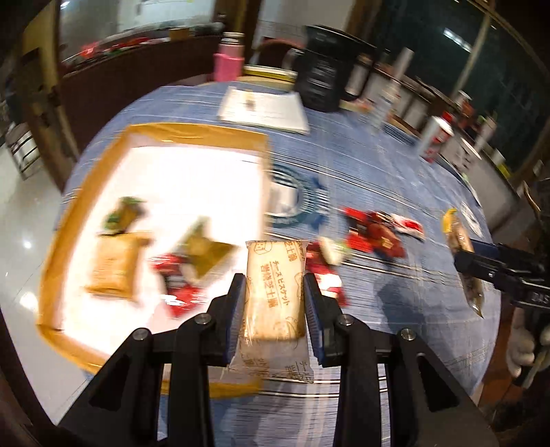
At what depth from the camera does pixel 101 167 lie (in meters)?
0.205

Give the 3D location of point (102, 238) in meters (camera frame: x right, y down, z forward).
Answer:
(-0.176, 0.012, 0.166)

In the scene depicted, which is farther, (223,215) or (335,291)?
(223,215)

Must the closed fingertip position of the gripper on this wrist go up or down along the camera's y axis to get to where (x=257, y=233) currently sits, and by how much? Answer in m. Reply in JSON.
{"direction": "up", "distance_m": 0.027}

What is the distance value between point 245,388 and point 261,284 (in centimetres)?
8.6

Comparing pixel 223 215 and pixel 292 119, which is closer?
pixel 223 215

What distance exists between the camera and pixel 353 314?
207mm

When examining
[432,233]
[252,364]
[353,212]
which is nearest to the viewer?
[252,364]

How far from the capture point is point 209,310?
86 millimetres

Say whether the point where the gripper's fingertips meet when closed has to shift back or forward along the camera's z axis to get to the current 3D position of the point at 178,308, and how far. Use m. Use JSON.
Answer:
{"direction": "forward", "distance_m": 0.036}

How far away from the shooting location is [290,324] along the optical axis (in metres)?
0.102

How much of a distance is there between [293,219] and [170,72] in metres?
1.418

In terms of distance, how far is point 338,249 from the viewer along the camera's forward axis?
223mm

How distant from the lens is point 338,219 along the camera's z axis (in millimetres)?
282

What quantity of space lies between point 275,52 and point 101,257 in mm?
1893

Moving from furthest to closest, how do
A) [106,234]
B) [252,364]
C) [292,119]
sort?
[292,119], [106,234], [252,364]

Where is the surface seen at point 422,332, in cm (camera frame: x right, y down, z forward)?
(20.2, 14.3, 20.7)

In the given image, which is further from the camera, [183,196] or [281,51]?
[281,51]

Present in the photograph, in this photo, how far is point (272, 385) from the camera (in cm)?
15.2

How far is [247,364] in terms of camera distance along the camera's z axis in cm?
9.3

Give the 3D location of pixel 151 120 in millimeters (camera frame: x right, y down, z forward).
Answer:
(-243, -212, 333)

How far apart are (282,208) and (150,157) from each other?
0.704ft

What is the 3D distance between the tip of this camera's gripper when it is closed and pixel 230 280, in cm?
8.3

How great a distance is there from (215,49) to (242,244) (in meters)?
1.630

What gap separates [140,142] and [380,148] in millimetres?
519

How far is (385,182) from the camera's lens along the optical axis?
14.55 inches

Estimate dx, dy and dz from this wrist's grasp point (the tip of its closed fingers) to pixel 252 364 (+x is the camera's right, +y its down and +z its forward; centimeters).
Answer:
(-1.0, 3.7, -3.8)
